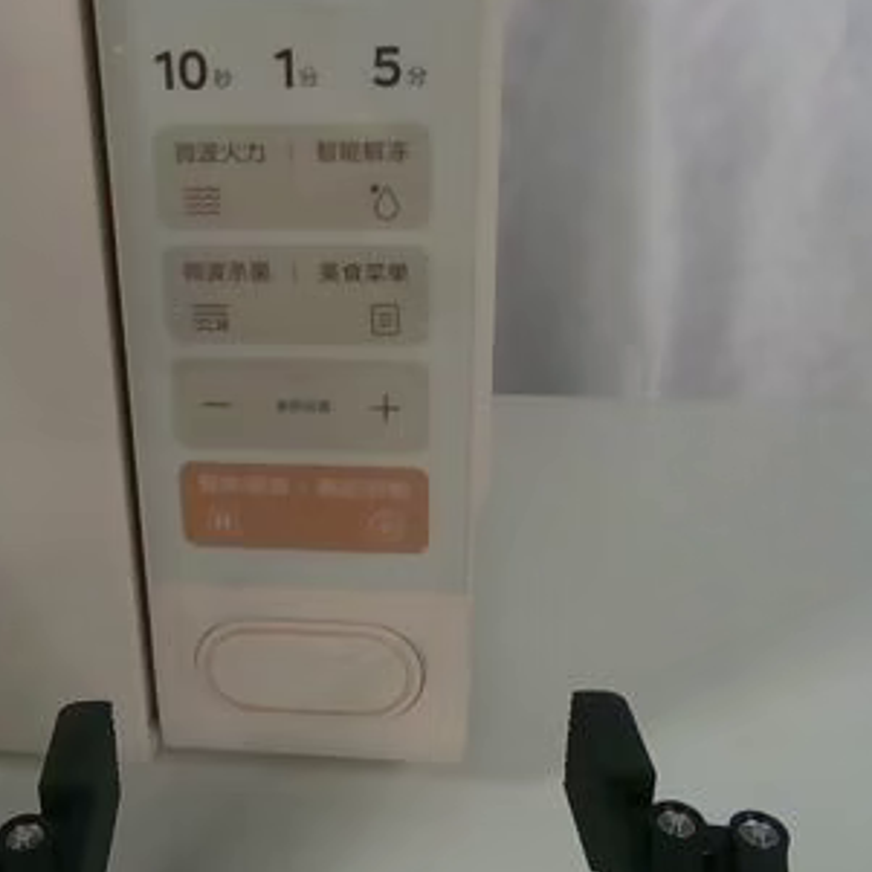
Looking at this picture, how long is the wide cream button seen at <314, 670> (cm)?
Maybe 5.8 cm.
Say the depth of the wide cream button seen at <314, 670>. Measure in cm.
Estimated at 29.0 cm.
